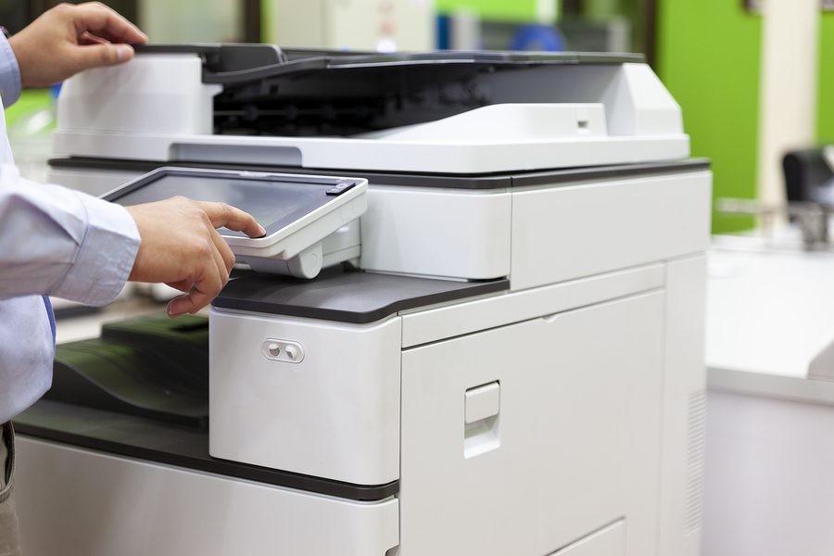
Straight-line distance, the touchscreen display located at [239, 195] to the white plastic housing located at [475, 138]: 0.8 ft.
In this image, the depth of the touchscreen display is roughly 4.7 ft.
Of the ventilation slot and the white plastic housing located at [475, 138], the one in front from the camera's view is the white plastic housing.
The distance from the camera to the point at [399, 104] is 5.6 ft.
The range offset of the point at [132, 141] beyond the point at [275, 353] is 0.8 ft.
